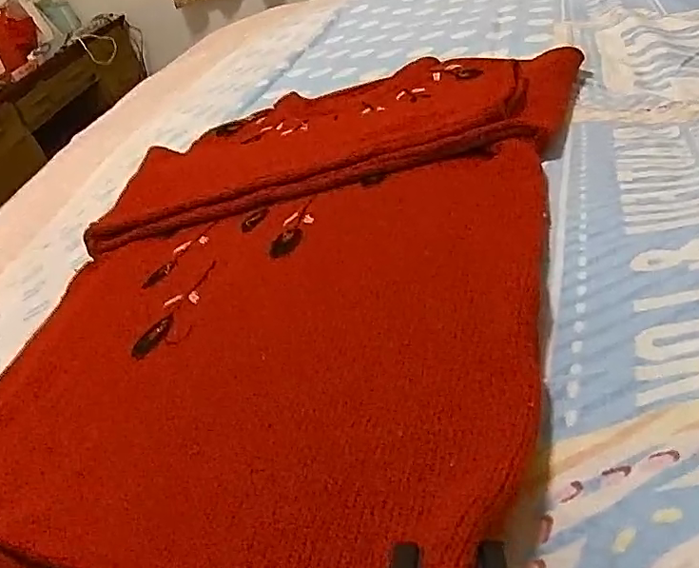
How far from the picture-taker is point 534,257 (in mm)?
226

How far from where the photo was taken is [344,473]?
0.162 metres

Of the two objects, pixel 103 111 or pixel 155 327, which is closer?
pixel 155 327

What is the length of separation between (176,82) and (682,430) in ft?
3.625

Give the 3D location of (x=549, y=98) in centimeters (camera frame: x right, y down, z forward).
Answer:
(13.1, -13.3, 37.4)

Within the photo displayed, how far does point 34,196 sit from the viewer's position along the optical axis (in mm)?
817

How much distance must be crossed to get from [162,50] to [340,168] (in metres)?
2.524

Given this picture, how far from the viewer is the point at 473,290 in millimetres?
220

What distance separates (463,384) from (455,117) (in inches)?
9.59

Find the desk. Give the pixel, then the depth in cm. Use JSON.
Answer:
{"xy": [8, 126], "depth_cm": 177.2}

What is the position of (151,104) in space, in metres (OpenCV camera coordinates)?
(-0.354, -0.330, 0.969)

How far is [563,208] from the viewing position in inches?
10.49

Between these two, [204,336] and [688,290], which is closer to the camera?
[688,290]

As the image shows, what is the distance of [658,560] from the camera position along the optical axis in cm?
10.1

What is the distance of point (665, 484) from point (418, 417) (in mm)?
76

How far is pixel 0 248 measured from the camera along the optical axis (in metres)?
0.677

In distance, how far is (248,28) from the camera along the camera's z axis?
4.250 ft

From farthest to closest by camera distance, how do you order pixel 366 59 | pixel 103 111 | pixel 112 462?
1. pixel 103 111
2. pixel 366 59
3. pixel 112 462
